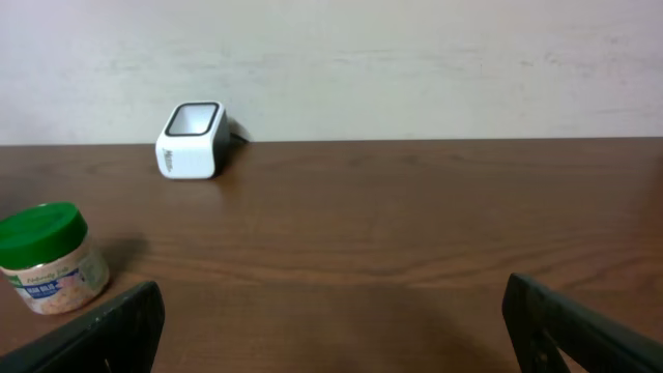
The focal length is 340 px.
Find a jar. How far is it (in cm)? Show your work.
Pixel: (54, 267)
Edge pixels: (25, 210), (73, 309)
Size in the image = sqrt((73 - 25)^2 + (309 - 210)^2) = 110 px
True size ≈ 9.8 cm
Distance from the camera = focal length * true size / size in the image = 340 * 9.8 / 110 = 30.3 cm
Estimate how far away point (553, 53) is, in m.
0.510
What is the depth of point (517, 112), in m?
0.560
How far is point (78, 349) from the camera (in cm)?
6.4
